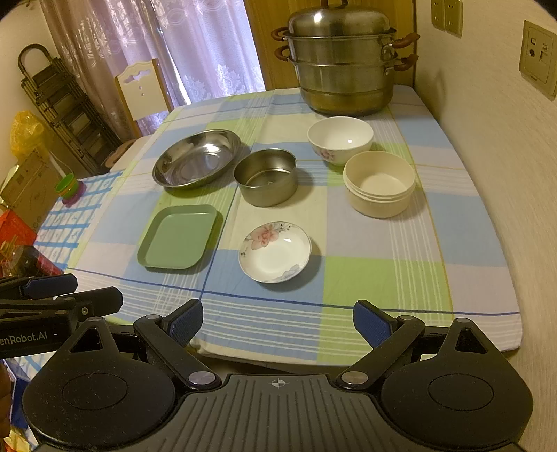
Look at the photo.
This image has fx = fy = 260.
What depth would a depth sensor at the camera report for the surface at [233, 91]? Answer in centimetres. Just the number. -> 162.3
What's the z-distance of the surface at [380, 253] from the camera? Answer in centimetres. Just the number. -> 35.1
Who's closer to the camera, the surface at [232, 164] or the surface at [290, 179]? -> surface at [290, 179]
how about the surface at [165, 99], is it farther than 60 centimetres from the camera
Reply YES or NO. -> YES
